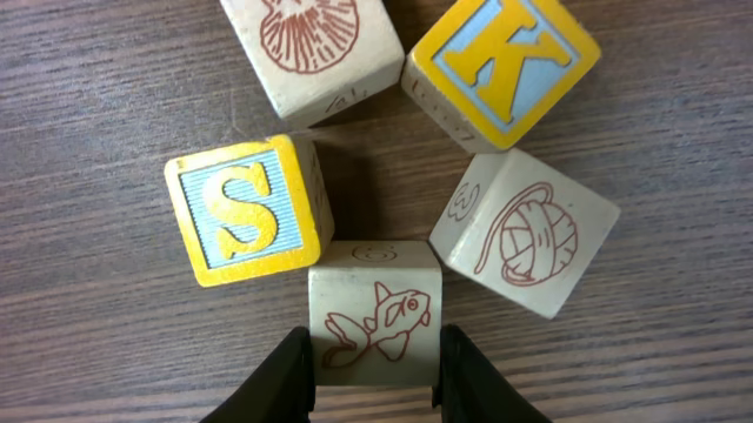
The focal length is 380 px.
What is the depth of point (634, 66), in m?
0.108
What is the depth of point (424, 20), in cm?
10.7
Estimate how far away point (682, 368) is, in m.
0.121
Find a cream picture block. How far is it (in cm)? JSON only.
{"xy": [521, 229], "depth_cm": 8.5}
